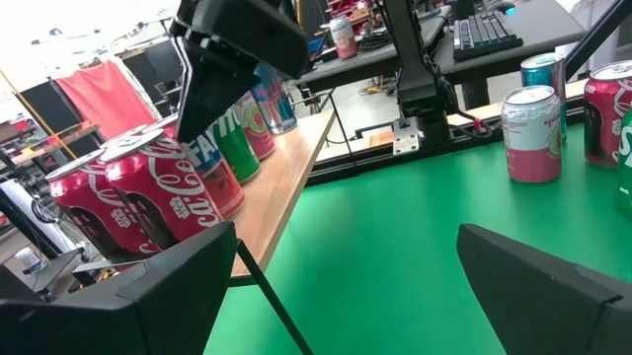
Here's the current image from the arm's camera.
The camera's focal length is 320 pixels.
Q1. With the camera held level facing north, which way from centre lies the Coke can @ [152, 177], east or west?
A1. West

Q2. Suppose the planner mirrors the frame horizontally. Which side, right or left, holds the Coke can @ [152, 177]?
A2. Right

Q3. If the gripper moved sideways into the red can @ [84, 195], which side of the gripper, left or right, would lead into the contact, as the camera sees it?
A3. Left

